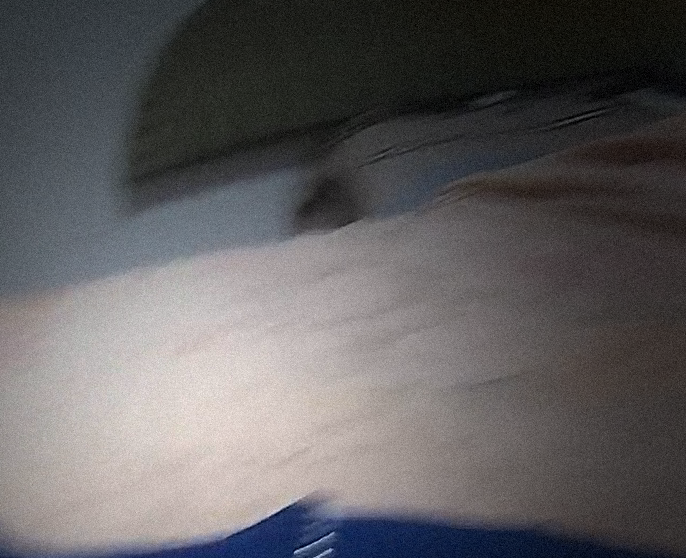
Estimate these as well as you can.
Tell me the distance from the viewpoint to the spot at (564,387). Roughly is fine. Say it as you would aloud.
Thirty-six centimetres

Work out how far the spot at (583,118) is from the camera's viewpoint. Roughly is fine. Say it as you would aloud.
One hundred thirteen centimetres

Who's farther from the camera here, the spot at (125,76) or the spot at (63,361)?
The spot at (125,76)

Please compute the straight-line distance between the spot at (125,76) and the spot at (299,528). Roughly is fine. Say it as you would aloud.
One hundred twenty-eight centimetres

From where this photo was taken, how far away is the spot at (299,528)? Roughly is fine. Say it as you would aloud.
Twenty-nine centimetres

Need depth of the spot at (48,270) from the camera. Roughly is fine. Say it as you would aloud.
One hundred fifty centimetres

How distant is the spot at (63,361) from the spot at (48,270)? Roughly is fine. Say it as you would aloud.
One hundred two centimetres

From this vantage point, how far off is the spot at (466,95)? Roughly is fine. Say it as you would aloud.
One hundred forty-seven centimetres

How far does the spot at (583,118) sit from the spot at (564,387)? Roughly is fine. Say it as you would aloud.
Eighty-seven centimetres

